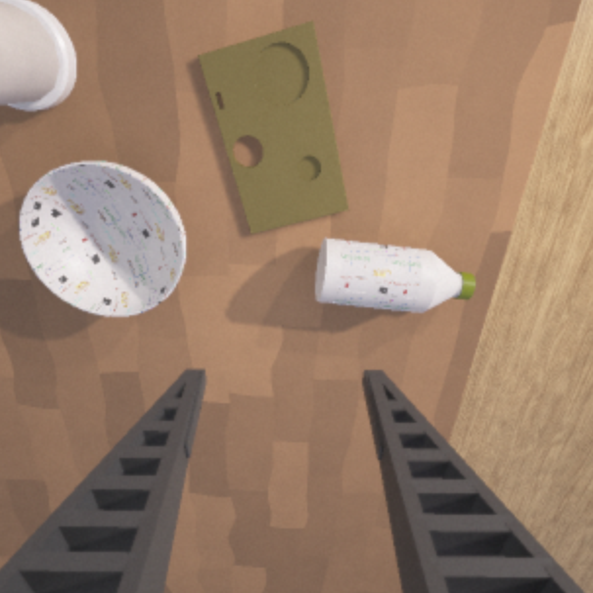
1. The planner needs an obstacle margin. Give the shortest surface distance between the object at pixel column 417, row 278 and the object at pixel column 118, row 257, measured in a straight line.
13.9 centimetres
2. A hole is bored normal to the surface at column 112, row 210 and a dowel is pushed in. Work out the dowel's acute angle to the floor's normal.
1°
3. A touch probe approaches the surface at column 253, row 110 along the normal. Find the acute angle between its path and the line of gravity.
0°
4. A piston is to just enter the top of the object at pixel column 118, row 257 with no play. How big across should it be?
15.2 centimetres
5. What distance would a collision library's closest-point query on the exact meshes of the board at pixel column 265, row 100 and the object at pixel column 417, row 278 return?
2.3 centimetres
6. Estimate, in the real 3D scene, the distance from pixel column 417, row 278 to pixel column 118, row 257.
32.4 centimetres
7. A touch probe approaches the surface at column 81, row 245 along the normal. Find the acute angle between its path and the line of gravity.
37°
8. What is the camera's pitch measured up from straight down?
27°
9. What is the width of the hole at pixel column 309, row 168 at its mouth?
2.5 centimetres
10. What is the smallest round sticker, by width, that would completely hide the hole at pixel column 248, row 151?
3.1 centimetres
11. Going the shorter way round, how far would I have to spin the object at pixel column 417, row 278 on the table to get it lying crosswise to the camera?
8°
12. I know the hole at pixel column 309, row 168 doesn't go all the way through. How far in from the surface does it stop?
0.5 centimetres
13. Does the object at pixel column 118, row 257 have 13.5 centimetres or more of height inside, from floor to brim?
no
